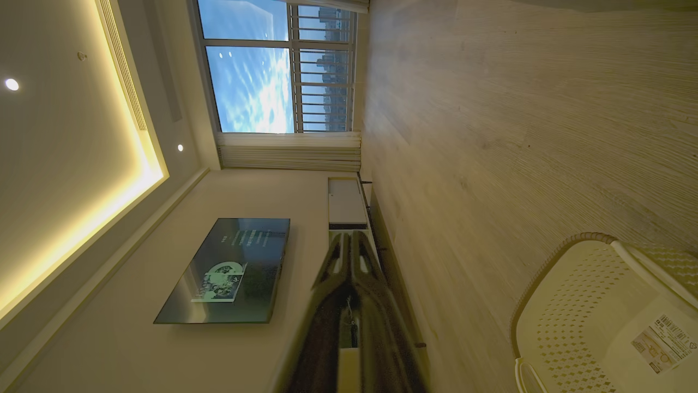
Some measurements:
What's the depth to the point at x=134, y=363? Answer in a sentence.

It's 1.65 meters away.

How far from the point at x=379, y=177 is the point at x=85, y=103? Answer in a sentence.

I get 3.01 meters.

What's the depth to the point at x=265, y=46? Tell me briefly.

3.98 meters from the camera.

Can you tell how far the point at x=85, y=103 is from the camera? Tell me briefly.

Around 2.61 meters.

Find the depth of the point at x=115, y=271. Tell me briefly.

Roughly 2.33 meters.

